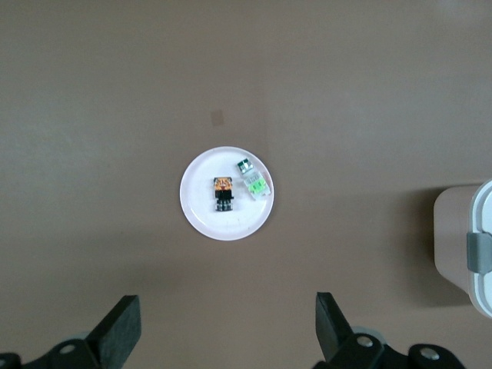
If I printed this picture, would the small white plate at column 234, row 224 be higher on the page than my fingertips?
yes
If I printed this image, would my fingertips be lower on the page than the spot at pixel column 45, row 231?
yes
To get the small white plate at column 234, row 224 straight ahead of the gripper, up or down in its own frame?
down
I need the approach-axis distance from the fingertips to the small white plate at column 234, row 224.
441 millimetres
